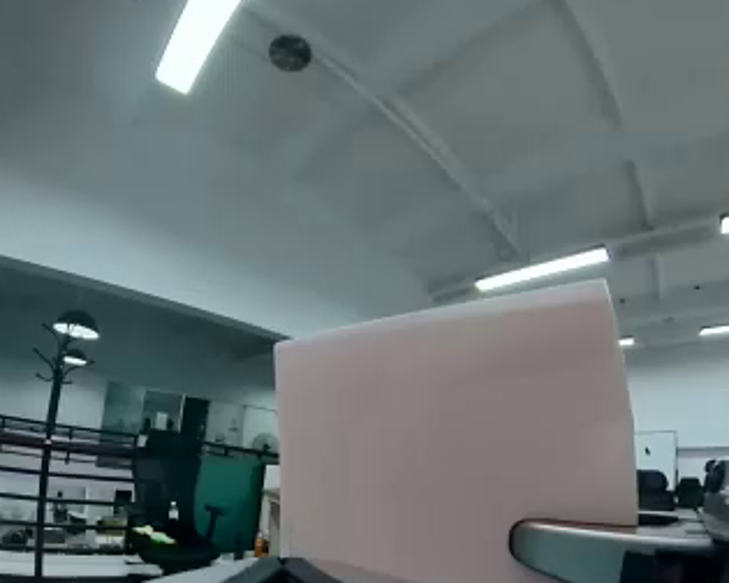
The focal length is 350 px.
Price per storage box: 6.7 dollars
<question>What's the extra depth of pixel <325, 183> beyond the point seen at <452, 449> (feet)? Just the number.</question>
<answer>11.2</answer>
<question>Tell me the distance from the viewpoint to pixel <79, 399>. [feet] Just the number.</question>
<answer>16.7</answer>
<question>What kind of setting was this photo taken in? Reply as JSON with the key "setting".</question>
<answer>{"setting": "indoor office or workshop"}</answer>
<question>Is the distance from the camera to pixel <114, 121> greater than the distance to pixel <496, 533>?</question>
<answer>yep</answer>
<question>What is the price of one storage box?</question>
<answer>6.7 dollars</answer>
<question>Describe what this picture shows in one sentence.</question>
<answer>A large, plain pale pink panel or box stands in the foreground of a big indoor room with a high white ceiling, strip lights, and a dark coat stand and shelving on the left.</answer>
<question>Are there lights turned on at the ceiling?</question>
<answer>Yes, several are on.</answer>
